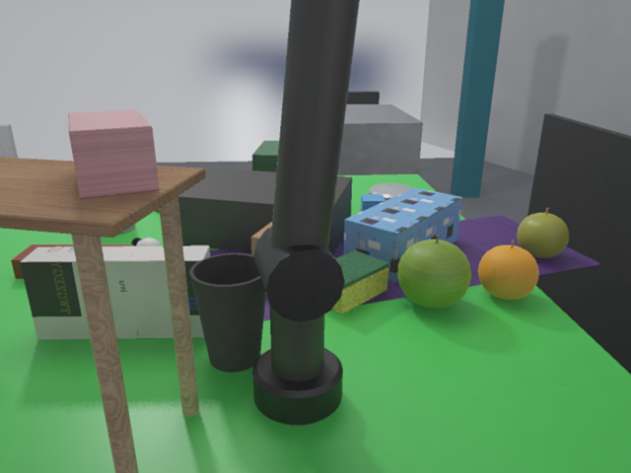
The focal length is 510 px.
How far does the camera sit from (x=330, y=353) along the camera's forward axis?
461 mm

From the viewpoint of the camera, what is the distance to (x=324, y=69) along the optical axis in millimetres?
337

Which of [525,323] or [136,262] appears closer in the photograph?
[136,262]

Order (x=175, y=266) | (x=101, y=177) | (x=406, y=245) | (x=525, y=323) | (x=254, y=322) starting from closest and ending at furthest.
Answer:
(x=101, y=177)
(x=175, y=266)
(x=254, y=322)
(x=525, y=323)
(x=406, y=245)

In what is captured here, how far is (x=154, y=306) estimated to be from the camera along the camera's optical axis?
530mm

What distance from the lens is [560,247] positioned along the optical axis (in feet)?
2.345

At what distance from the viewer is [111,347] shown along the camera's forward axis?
0.990 feet

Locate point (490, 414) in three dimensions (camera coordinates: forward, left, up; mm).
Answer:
(438, -150, -152)

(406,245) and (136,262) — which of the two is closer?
(136,262)

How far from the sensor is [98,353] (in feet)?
0.984

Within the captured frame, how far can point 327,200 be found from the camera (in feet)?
1.233

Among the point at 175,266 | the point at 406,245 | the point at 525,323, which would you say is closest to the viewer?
the point at 175,266

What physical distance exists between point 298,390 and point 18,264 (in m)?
0.461

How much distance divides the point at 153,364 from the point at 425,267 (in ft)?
0.995

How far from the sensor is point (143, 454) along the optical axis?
0.395 meters

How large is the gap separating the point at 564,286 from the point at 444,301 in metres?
0.667

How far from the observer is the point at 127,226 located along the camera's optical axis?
0.274 meters

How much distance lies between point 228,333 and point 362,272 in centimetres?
19.9

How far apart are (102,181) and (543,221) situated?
0.610 meters

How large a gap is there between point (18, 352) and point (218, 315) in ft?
0.748

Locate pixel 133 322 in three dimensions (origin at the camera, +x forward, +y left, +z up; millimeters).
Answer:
(536, 191, -90)

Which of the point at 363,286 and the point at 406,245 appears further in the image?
the point at 406,245

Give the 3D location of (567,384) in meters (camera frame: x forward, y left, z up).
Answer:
(0.476, -0.234, -0.138)
